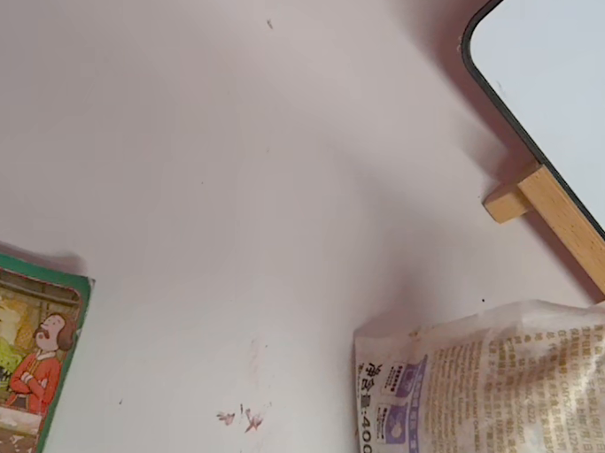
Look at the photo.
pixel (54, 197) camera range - 11 inches
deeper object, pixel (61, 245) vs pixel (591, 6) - pixel (591, 6)
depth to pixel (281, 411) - 13 inches
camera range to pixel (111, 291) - 11 inches
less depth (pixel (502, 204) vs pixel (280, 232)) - pixel (280, 232)
